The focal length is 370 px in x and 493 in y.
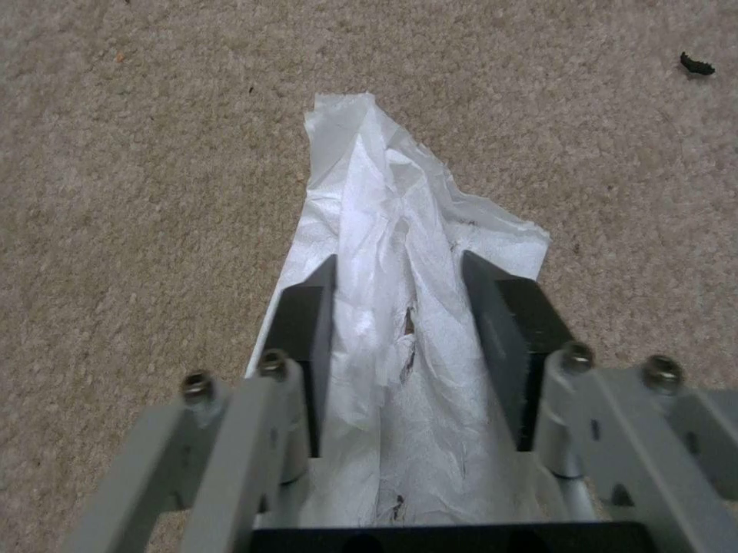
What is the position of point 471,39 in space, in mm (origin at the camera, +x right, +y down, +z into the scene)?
(45, -78, 162)

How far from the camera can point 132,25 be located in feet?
0.534

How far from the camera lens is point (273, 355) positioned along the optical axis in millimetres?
88

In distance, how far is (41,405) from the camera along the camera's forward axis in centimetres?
13.2

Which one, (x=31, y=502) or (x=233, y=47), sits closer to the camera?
(x=31, y=502)

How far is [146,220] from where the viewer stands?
0.144 meters

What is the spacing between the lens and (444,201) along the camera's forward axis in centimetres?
14.1

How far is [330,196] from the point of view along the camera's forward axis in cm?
14.0

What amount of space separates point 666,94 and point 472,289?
11.3 cm

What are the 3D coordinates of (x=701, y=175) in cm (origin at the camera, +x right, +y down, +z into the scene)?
(13.3, -3.1, 14.7)

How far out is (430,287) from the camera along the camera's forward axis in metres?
0.129

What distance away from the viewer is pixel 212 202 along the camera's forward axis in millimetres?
146

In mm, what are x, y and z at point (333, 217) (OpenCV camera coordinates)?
(-13, -17, 138)

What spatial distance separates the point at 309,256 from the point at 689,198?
15.0 centimetres

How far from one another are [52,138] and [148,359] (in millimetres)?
84

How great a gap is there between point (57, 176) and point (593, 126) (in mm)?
219

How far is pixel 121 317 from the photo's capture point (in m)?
0.138

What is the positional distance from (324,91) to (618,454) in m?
0.138

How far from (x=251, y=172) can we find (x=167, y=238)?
0.121 feet
